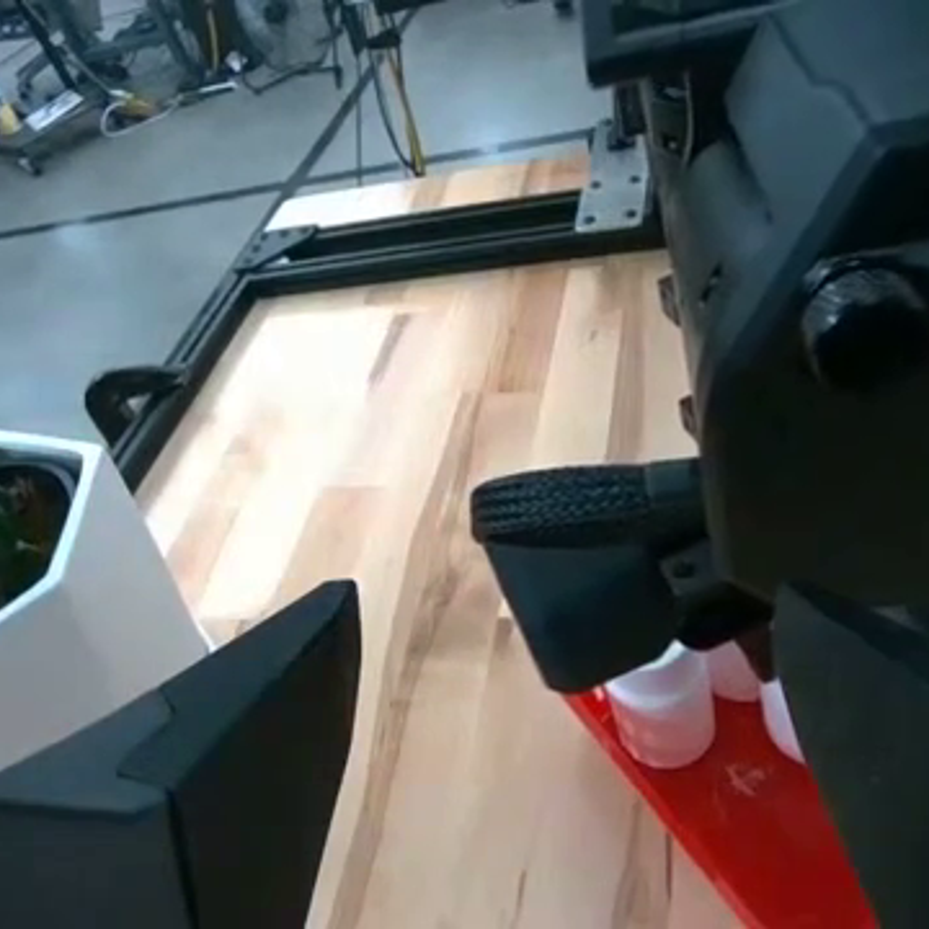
Q: To centre the bottle at (661, 692), which direction would be counterproductive to pan, left or right? Return JSON.
A: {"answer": "left"}
Q: If someone accidentally deleted half the image and the red basket at (736, 803) survived, which half went, right or left? Return JSON.
A: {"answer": "left"}
